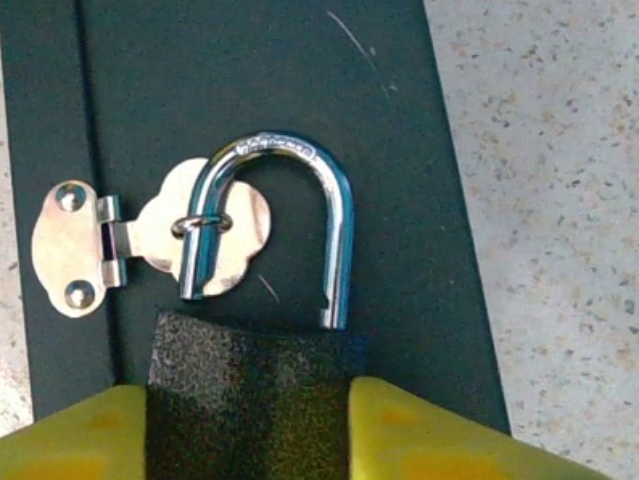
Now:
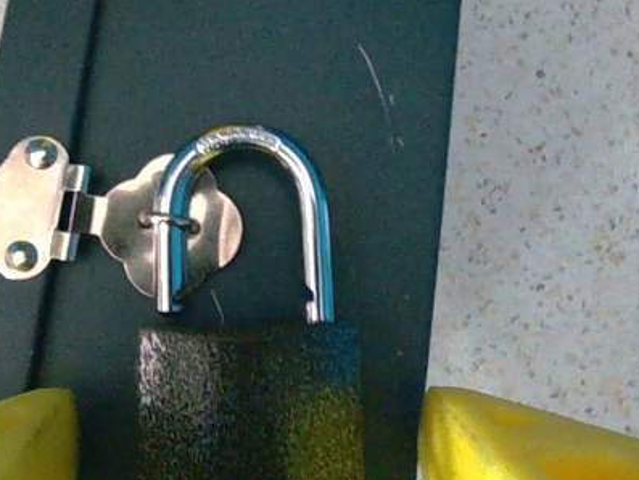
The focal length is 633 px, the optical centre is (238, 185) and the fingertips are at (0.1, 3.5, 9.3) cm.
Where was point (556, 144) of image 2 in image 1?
[547, 42]
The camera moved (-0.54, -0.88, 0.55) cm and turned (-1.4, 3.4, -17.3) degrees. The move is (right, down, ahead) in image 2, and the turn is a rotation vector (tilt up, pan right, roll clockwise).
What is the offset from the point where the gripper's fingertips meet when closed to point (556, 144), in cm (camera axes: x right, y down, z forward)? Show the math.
Match in image 1: (547, 42)
Lens distortion: small
With the camera's turn undone = (547, 42) rotated by (1.4, -3.4, 17.3) degrees = (533, 121)
Shift in x = 533 - 556 = -23 px
Pixels from centre = 533 - 238 = 295 px
Depth = (focal length * move right - pixels from centre * move ahead) / shift = (633 * (-0.54) - 295 * 0.55) / (-23) = (-341.82 - 162.25) / (-23) = -504.07 / (-23) = 21.9 cm
Right of the camera = (x - centre x) * depth / focal length = (556 - 238) * 21.9 / 633 = 11.0 cm
Down from the camera = (y - centre y) * depth / focal length = (144 - 185) * 21.9 / 633 = -1.4 cm
From the fingertips = (right, down, depth) - fingertips = (11.0, -1.4, 21.9) - (0.1, 3.5, 9.3) = (10.9, -4.9, 12.6) cm
Is that point where the fingertips would close? no
